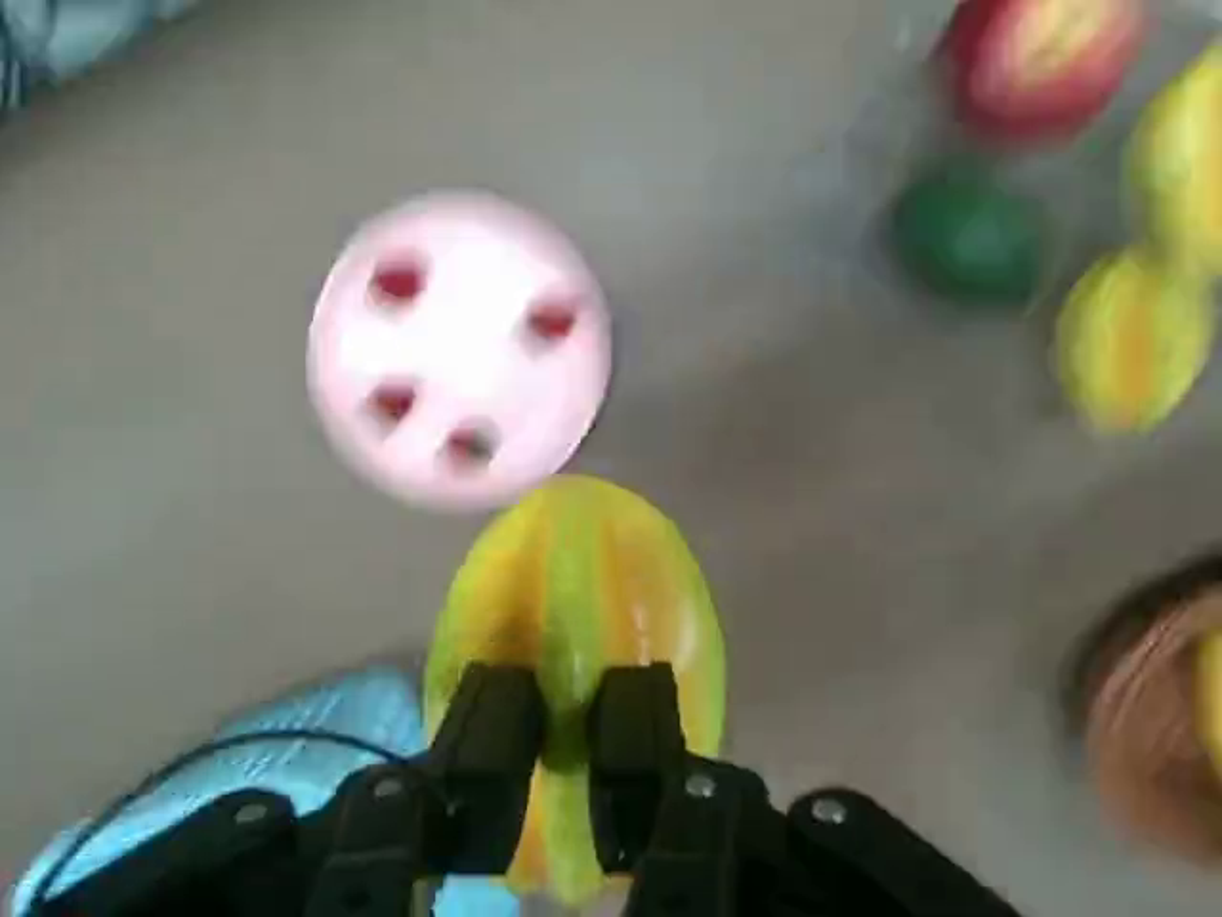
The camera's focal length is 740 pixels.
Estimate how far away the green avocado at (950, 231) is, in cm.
42.4
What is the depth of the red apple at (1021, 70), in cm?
31.0
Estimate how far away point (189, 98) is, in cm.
47.7
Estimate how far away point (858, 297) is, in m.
0.496
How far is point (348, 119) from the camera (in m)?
0.477
